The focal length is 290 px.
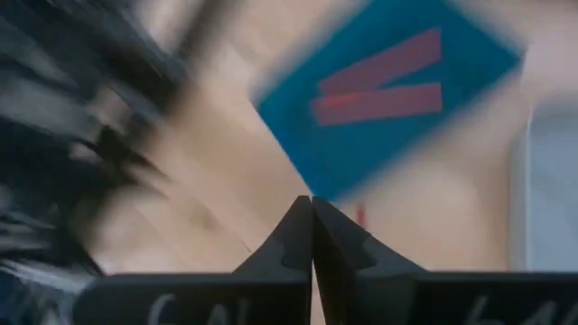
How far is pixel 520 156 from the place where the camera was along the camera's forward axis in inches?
12.77

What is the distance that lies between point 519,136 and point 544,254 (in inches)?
4.97

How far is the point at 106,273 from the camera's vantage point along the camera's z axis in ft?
1.819

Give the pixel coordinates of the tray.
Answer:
(553, 199)

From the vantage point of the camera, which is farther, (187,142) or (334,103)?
(187,142)

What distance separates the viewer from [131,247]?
0.540m

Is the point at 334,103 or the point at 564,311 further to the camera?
the point at 334,103

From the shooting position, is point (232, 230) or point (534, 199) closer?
point (534, 199)

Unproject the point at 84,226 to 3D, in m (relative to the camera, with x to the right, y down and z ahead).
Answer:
(-0.403, 0.127, 0.577)

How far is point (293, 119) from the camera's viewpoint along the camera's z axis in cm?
44.5

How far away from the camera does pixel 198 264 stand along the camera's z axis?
47.5 cm

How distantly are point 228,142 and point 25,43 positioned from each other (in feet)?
0.932

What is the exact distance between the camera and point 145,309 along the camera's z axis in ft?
0.116

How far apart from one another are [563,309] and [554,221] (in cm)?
36.4

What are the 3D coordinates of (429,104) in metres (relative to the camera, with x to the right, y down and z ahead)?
(0.178, -0.073, 0.371)

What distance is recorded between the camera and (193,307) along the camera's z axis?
0.035m

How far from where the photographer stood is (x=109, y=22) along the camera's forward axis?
0.426 m

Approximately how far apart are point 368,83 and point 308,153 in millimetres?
127
